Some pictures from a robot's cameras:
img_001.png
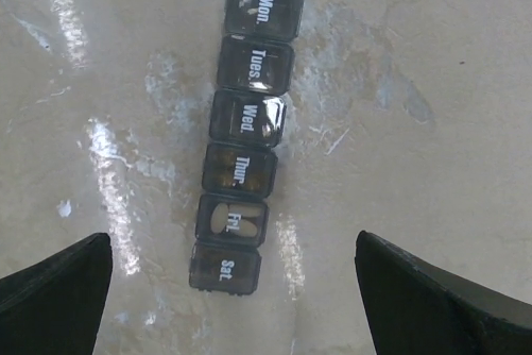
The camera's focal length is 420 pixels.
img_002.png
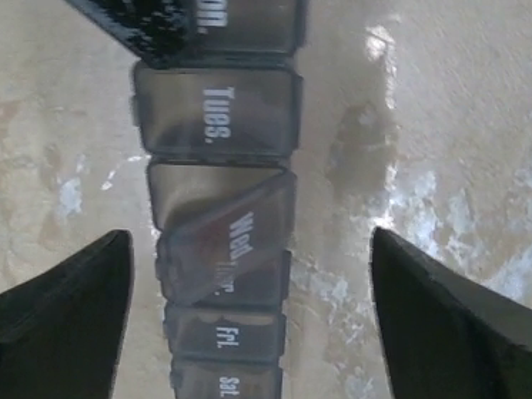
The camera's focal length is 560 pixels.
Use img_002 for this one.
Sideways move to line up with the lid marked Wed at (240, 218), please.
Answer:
0.2cm to the left.
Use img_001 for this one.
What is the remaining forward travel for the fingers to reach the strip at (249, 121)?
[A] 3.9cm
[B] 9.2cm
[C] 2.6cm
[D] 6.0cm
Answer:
B
